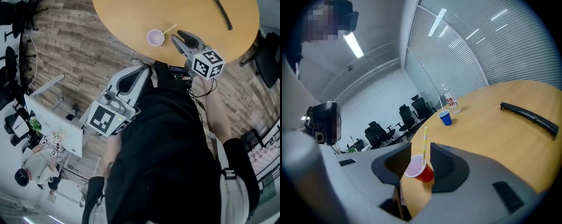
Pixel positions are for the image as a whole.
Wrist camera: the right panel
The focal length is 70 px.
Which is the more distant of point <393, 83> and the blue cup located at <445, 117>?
point <393, 83>
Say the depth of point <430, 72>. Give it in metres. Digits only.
1.38
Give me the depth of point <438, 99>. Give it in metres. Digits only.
1.77
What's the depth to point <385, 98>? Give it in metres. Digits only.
2.44
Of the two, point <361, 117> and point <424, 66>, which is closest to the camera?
point <424, 66>
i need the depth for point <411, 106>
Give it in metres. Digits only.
2.71
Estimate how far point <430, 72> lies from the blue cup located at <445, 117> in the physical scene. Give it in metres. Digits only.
1.37
